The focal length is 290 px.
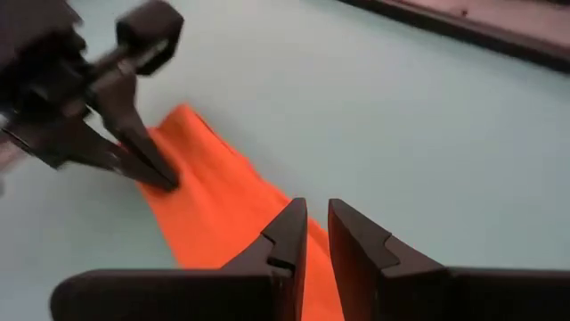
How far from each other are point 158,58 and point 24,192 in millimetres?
155

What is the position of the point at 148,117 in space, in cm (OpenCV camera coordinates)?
(-13.3, -4.3, 27.5)

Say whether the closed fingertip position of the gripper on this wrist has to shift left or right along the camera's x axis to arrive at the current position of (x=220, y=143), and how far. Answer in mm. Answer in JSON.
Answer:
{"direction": "left", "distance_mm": 65}

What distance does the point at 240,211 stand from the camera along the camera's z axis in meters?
0.203

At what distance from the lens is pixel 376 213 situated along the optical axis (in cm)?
18.2

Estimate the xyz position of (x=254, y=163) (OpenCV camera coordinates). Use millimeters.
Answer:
(-25, 1, 221)

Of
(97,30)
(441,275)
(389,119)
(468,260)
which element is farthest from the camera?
(97,30)

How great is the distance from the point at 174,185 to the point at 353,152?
0.140 m

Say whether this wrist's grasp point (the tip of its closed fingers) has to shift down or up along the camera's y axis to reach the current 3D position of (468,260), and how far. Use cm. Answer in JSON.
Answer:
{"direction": "down", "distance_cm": 3.6}

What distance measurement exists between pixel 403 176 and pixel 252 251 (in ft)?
0.520

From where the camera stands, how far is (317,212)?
0.621ft

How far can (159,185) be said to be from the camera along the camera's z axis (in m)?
0.217

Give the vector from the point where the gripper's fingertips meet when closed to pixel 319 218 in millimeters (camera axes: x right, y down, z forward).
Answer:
(10, 18, 78)

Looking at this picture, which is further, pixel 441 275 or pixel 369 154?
pixel 369 154

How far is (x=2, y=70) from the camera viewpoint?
16.7cm

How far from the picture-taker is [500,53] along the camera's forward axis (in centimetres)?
26.7

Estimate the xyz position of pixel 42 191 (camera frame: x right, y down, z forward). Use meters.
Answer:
(-0.200, 0.024, 0.232)

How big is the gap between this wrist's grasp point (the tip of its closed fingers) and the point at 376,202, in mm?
92

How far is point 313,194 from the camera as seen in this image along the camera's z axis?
0.647 ft

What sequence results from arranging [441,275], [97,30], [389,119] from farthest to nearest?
[97,30]
[389,119]
[441,275]

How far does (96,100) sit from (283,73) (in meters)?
0.165

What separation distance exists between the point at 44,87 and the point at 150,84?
13.3 centimetres

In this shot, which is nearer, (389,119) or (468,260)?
(468,260)

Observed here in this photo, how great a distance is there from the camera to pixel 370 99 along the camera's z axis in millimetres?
250

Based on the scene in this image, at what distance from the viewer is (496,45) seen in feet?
0.887

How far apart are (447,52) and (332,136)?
0.514 feet

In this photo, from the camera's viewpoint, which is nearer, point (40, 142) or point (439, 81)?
point (40, 142)
